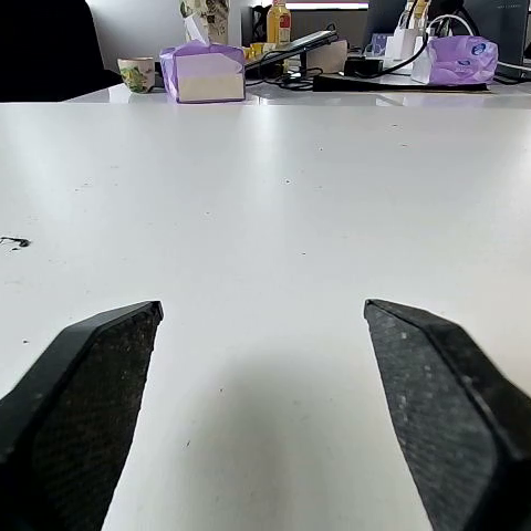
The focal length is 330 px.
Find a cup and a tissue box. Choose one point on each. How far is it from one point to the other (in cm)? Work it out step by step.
Cup: at (138, 72), depth ≈ 57.7 cm
Tissue box: at (206, 72), depth ≈ 48.0 cm
Difference across the image ≈ 14.3 cm
Depth difference = 57.7 - 48.0 = 9.7 cm
Distance = √(difference across the image² + depth difference²) = √(14.3² + 9.7²) = 17.3 cm
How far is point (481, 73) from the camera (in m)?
0.590
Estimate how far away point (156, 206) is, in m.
0.212
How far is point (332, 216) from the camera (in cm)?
20.3
